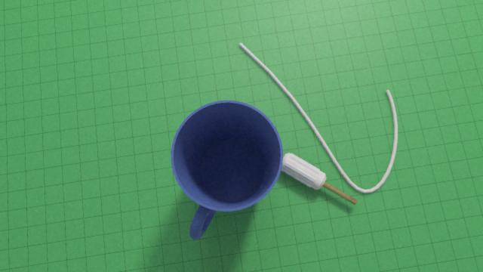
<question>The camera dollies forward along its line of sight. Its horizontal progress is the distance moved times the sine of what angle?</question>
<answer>12 degrees</answer>
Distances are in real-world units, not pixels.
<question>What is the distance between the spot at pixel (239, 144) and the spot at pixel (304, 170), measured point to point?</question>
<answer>8 cm</answer>
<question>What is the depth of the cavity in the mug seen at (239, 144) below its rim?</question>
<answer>12 cm</answer>
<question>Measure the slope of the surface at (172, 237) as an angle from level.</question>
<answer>0 degrees</answer>
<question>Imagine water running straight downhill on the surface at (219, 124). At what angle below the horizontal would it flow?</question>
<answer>87 degrees</answer>
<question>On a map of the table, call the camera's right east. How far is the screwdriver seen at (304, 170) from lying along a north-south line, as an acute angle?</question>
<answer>57 degrees</answer>
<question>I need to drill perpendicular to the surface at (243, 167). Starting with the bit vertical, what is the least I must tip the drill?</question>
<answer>0 degrees</answer>
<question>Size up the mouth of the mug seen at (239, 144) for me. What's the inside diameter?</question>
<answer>9 cm</answer>
